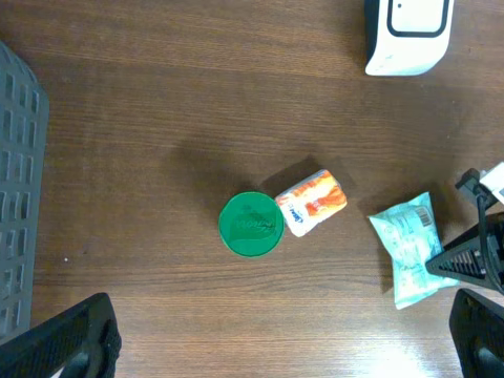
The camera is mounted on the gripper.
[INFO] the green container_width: 6.4 cm
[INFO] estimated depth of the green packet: 41.5 cm
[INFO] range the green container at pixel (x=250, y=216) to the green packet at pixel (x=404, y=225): 19.6 cm
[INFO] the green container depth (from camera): 34.0 cm
